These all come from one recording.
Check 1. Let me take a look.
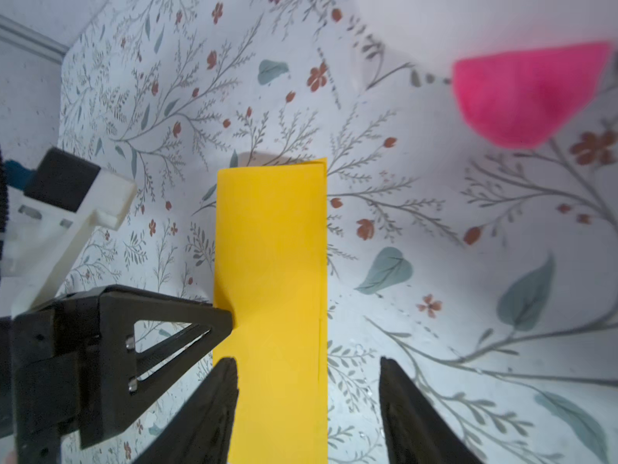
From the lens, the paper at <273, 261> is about 183 mm away.
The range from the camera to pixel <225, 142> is 222 mm.
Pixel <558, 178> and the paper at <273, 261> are 154 mm apart.
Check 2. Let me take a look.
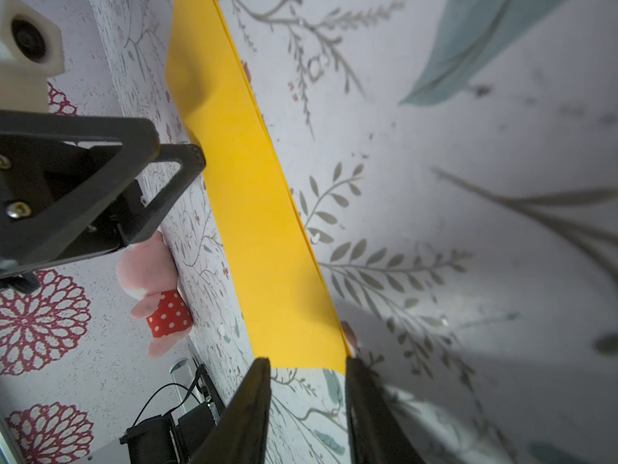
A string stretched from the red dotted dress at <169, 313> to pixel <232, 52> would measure 442 mm.
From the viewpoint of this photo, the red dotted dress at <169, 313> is 444 mm away.
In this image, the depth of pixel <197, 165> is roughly 171 mm.
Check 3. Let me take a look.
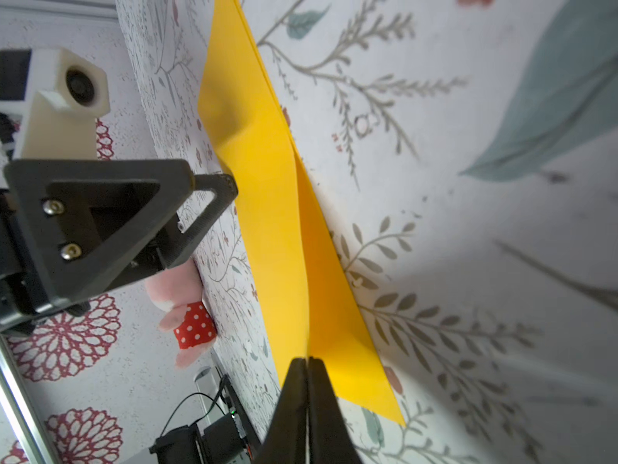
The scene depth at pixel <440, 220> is 62 mm.
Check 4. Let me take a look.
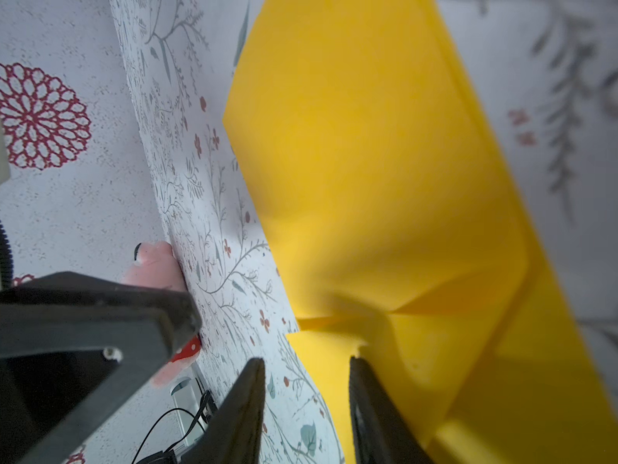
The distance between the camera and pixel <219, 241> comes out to 213 mm.
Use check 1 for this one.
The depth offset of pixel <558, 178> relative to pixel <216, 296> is -102 mm.
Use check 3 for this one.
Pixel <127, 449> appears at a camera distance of 653 mm.
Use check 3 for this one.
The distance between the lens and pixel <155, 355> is 664 mm.
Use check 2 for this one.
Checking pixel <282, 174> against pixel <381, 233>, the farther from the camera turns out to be pixel <282, 174>.
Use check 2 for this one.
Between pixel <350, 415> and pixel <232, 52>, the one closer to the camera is pixel <350, 415>.
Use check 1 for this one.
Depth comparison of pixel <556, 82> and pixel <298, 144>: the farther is pixel <298, 144>.
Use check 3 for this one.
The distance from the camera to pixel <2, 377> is 503 mm.
